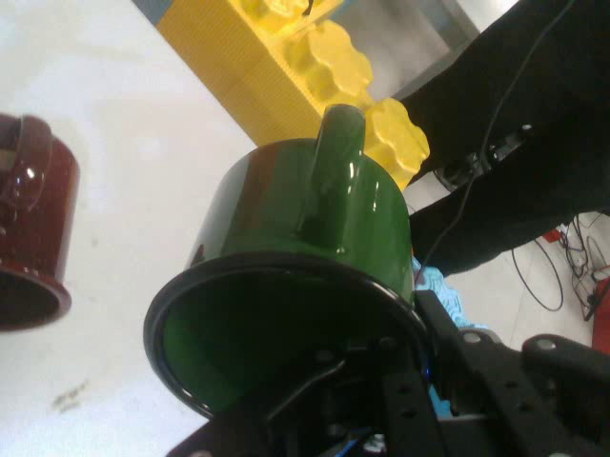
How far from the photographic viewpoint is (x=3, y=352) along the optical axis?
0.369m

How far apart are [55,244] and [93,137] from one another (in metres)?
0.216

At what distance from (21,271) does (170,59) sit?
0.364 meters

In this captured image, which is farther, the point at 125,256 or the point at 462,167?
the point at 462,167

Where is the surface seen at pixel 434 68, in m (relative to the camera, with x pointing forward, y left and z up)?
(1.253, -0.277, 0.346)

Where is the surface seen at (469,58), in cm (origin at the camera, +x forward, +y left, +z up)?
(90.8, -25.6, 26.6)

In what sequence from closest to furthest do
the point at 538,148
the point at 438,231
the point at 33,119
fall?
the point at 33,119, the point at 538,148, the point at 438,231

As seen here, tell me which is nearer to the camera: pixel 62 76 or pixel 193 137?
pixel 62 76

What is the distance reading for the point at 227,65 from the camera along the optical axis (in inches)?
33.33

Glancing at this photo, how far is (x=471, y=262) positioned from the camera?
1.042 metres

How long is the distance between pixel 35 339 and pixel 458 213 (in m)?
0.759

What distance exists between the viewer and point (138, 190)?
48.3 cm

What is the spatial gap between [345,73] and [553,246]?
60.27 inches

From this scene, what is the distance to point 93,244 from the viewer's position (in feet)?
1.440

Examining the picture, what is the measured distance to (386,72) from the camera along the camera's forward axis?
1.856 m

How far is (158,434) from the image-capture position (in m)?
0.411

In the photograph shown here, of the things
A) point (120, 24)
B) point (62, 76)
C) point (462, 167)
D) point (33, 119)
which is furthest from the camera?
point (462, 167)

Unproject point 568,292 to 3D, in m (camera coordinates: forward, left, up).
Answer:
(2.014, -0.909, -0.225)

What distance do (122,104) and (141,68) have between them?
0.166 feet

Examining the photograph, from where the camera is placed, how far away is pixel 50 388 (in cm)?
37.8

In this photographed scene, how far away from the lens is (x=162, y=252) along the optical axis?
0.473m

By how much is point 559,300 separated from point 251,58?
1529 millimetres
